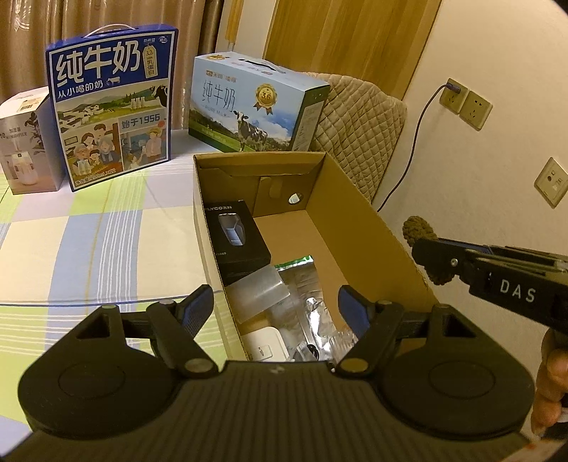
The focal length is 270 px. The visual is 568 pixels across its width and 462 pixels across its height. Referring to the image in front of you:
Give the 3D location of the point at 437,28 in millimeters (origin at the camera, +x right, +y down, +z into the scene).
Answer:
(503, -616, 541)

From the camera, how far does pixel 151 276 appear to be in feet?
1.111

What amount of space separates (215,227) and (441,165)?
685mm

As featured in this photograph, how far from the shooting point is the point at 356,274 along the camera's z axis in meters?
0.381

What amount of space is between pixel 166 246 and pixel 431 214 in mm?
745

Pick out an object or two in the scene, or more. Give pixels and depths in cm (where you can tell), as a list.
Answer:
- black rectangular shaver carton [236, 238]: 34.2 cm
- small white box [265, 343]: 26.8 cm
- clear plastic cup [260, 288]
- open brown cardboard box [358, 220]: 36.5 cm

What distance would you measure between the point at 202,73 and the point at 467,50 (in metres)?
0.723

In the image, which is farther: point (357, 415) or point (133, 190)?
point (133, 190)

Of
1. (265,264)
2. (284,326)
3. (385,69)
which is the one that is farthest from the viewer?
(385,69)

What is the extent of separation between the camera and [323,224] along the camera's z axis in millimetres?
454

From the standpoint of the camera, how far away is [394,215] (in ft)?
2.901

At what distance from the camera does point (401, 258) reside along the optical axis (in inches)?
11.54

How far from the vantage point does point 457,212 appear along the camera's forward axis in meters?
0.645

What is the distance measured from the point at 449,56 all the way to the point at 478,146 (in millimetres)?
293

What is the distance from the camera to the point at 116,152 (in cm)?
41.7

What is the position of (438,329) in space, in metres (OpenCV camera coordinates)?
(0.051, 0.033, 0.069)

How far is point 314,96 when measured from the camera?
44.6 centimetres

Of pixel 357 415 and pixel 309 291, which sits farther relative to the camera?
pixel 309 291
